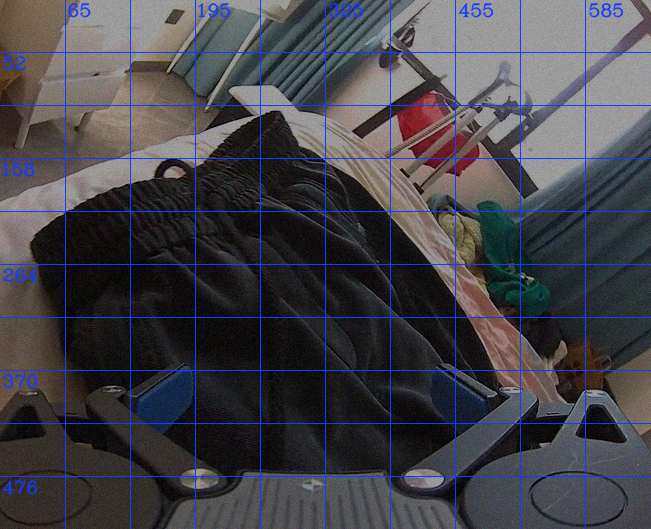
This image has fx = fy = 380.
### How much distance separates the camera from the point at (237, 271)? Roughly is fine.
about 23 centimeters

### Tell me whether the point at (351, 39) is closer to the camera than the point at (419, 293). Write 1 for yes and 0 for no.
0

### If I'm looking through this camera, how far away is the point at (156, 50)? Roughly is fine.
about 166 centimeters

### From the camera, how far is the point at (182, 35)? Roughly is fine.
about 171 centimeters

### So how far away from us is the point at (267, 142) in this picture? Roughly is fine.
about 40 centimeters

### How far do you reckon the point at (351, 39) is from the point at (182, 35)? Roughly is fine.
about 92 centimeters

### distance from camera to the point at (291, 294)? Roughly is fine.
about 31 centimeters

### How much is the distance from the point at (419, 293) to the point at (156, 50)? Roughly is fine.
about 194 centimeters

